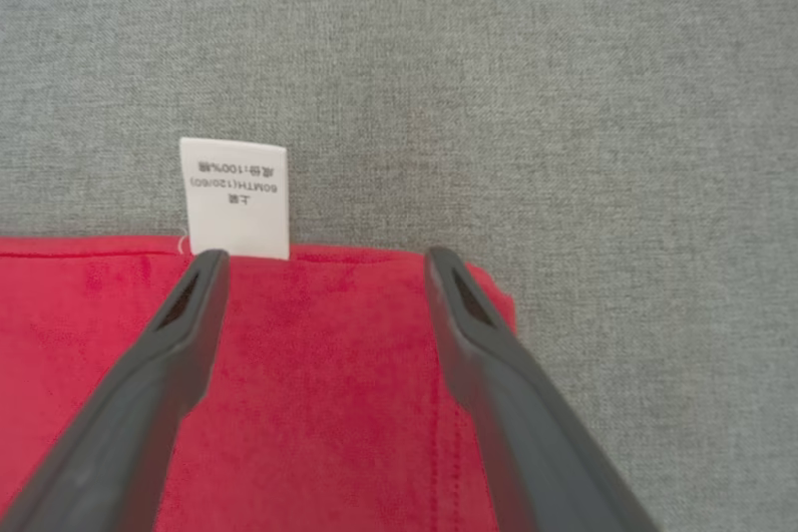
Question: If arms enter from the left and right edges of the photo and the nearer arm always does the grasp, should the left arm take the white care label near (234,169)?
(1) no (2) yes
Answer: 2

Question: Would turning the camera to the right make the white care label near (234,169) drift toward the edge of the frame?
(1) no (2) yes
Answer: 2

